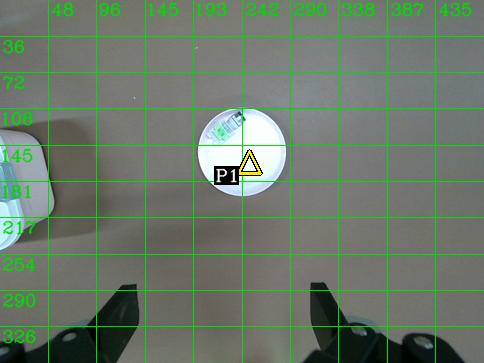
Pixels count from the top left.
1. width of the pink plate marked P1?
18.7 cm
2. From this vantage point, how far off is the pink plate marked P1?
63.2 cm
